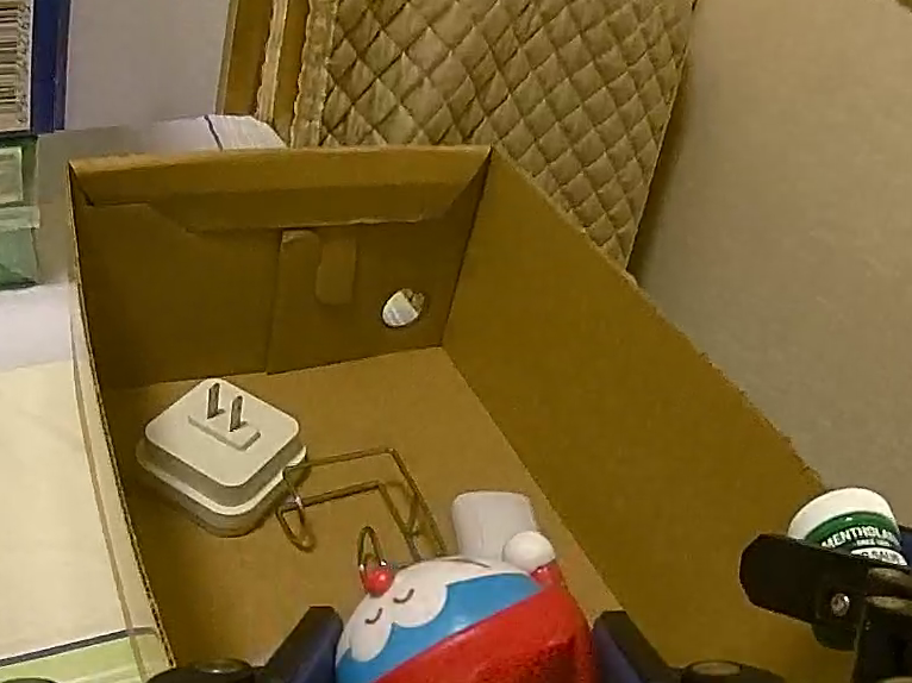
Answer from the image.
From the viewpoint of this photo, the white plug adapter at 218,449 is 37 cm away.
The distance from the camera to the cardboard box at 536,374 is 43 cm.
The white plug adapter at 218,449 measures 6 cm across.
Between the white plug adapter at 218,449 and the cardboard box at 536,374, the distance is 16 cm.
